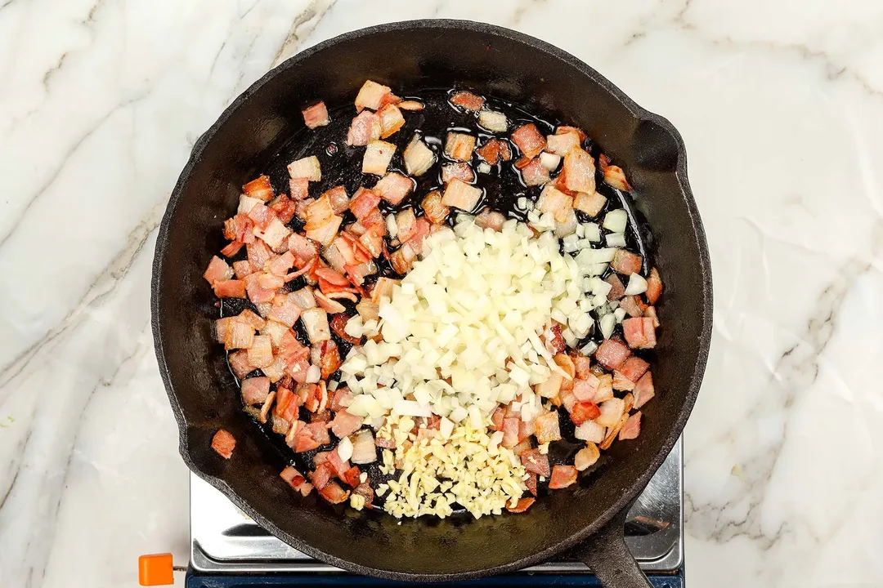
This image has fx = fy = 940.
**will need to grip the skillet rim, how wide is it
(in cm) Just the number.**
26.5

